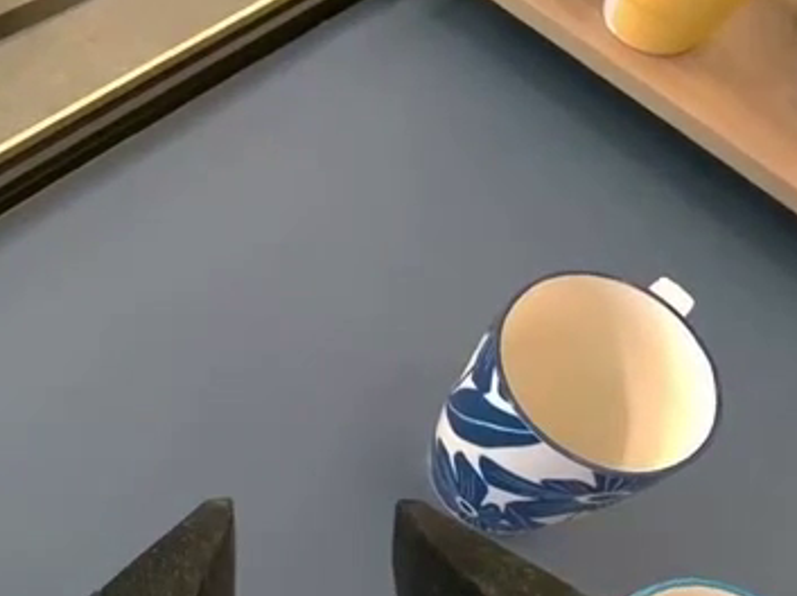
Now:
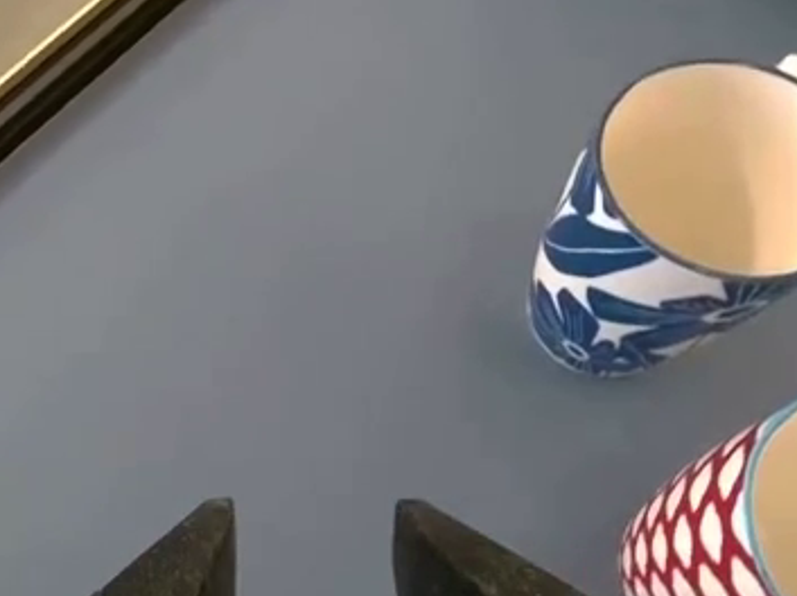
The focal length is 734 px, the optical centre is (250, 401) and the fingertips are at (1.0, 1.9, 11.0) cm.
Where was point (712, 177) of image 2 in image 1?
[591, 378]
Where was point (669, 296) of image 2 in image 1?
[548, 476]
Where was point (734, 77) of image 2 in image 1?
[618, 292]
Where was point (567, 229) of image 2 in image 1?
[467, 401]
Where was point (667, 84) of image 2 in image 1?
[562, 288]
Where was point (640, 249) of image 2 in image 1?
[525, 432]
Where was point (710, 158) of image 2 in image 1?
[591, 361]
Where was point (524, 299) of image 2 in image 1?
[426, 451]
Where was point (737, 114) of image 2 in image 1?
[619, 325]
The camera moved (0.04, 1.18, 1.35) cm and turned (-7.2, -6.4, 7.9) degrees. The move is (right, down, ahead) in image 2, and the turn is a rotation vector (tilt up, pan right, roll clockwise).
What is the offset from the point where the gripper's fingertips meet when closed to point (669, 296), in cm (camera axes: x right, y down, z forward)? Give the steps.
In image 1: (548, 476)
Lens distortion: small
Without the rotation = (548, 476) rotated by (7.2, 6.4, -7.9) degrees = (649, 336)
Parallax in y = 336 − 296 = 40 px
Pixels from centre = 336 − 401 = -65 px
Depth = (focal length × move down − pixels from centre × move ahead) ÷ parallax = (734 × 1.18 − (-65) × 1.35) ÷ 40 = (866.12 − (-87.75)) ÷ 40 = 953.87 ÷ 40 = 23.8 cm
Right of the camera ≈ 13.7 cm
Down from the camera ≈ -3.4 cm
Offset = (right, down, depth) − fingertips = (13.7, -3.4, 23.8) − (1.0, 1.9, 11.0) = (12.7, -5.3, 12.8) cm
If I closed now, would that point be between the fingertips? no
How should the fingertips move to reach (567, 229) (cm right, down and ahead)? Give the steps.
In image 1: (467, 401)
Lens distortion: small
Without the rotation = (467, 401) rotated by (7.2, 6.4, -7.9) degrees = (554, 269)
Parallax in y = 269 − 229 = 40 px
Pixels from centre = 269 − 401 = -132 px
Depth = (focal length × move down − pixels from centre × move ahead) ÷ parallax = (734 × 1.18 − (-132) × 1.35) ÷ 40 = (866.12 − (-178.2)) ÷ 40 = 1044.32 ÷ 40 = 26.1 cm
Right of the camera = (x − centre x) × depth ÷ focal length = (567 − 250) × 26.1 ÷ 734 = 11.3 cm
Down from the camera = (y − centre y) × depth ÷ focal length = (229 − 401) × 26.1 ÷ 734 = -6.1 cm
Offset = (right, down, depth) − fingertips = (11.3, -6.1, 26.1) − (1.0, 1.9, 11.0) = (10.3, -8.0, 15.1) cm
If I closed now, would that point be between the fingertips? no
